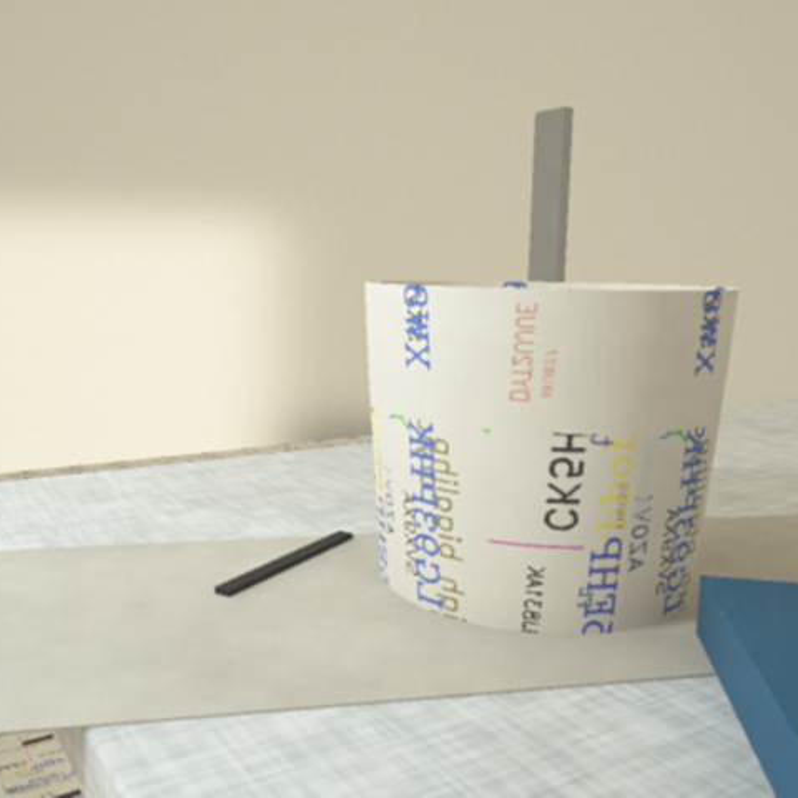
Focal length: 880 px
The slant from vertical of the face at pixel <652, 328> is 3 degrees.
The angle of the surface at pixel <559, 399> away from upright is 4 degrees.
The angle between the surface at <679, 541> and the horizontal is 85 degrees.
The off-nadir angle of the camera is 81 degrees.
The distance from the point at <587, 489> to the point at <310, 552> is 16.8 cm.
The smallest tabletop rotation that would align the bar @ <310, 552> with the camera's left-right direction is 61 degrees.
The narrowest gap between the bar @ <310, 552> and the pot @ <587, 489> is 2.9 cm.
